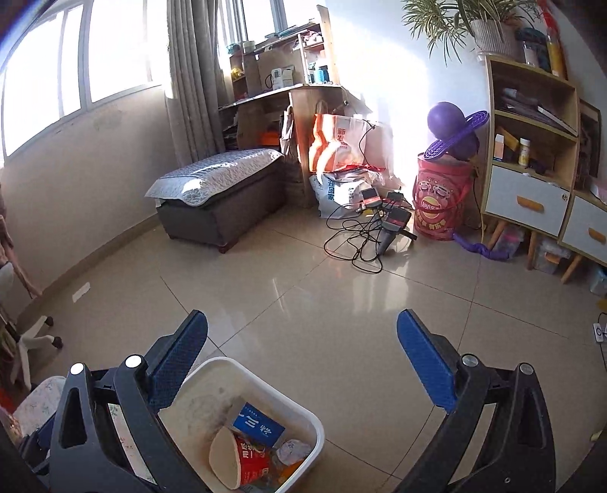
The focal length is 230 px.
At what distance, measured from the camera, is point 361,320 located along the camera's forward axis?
65.6cm

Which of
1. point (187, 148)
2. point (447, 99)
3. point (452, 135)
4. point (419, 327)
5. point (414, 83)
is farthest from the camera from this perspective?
point (187, 148)

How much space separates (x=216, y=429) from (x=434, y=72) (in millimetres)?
1453

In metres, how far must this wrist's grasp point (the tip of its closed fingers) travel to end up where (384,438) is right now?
0.478

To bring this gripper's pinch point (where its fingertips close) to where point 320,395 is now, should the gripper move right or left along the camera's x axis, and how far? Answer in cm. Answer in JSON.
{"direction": "right", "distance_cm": 4.0}

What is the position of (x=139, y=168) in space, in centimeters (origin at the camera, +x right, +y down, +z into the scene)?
(-118.4, -57.0, 131.8)

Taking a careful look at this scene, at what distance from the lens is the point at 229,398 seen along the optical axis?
351 millimetres

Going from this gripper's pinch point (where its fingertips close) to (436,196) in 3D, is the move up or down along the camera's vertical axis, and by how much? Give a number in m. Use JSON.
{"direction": "up", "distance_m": 0.244}

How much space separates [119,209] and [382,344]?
1.784 metres

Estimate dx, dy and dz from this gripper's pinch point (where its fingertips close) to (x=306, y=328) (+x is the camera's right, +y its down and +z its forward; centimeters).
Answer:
(0.7, 20.1, 53.7)

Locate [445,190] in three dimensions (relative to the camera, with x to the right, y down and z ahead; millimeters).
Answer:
(561, -224, 782)

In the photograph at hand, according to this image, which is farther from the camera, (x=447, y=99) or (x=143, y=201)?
(x=143, y=201)

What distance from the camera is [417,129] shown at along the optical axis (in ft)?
3.097

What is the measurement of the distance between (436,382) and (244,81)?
2.095 metres

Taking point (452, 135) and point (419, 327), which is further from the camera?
point (452, 135)

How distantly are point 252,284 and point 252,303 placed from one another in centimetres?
9.9

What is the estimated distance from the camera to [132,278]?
0.994 metres

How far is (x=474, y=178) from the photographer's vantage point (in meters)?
0.767

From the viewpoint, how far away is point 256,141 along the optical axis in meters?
1.582

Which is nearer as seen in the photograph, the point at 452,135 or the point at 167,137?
the point at 452,135

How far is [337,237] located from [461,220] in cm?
59.0

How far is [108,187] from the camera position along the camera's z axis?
1173mm

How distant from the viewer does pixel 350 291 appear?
2.510 ft

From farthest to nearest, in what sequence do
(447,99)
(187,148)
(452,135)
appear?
(187,148), (447,99), (452,135)

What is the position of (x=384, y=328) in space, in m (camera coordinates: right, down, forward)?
(0.231, 0.233, 0.618)

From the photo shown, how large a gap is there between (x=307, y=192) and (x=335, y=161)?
267 mm

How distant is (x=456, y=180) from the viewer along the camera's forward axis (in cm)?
74.3
